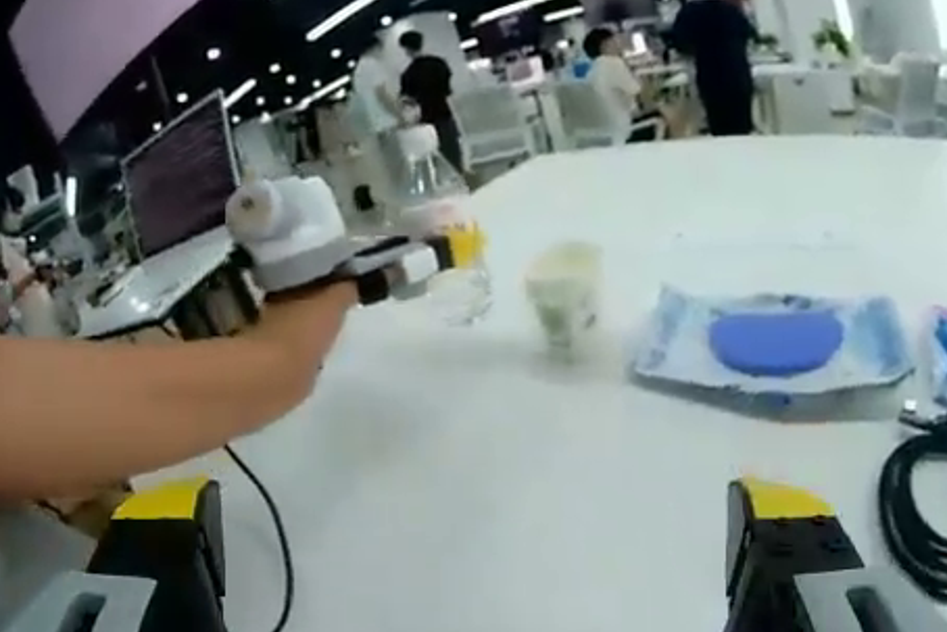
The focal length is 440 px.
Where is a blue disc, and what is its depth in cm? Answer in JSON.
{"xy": [781, 345], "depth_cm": 25.8}
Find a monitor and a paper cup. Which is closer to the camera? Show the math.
Monitor: pixel (182, 178), depth ≈ 64.3 cm
Paper cup: pixel (564, 280), depth ≈ 32.0 cm
Compare the depths: 32.0 < 64.3
Answer: paper cup
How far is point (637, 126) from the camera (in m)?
2.310
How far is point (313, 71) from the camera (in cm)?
461.2
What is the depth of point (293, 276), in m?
0.271
